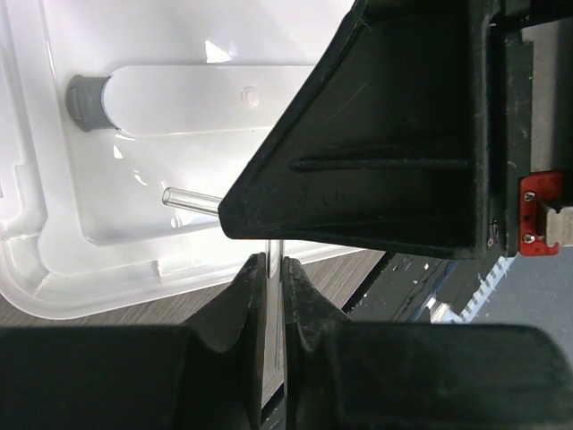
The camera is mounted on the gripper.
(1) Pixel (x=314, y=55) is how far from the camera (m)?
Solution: I'd say 0.256 meters.
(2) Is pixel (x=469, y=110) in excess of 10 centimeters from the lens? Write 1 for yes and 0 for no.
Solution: 0
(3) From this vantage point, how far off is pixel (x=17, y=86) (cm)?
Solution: I'd say 18.2 centimeters.
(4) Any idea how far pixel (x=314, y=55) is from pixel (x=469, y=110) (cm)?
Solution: Around 19.1 centimeters.
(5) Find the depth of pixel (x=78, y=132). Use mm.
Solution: It's roughly 199 millimeters from the lens.
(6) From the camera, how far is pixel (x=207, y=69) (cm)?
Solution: It's roughly 22.4 centimeters from the lens.
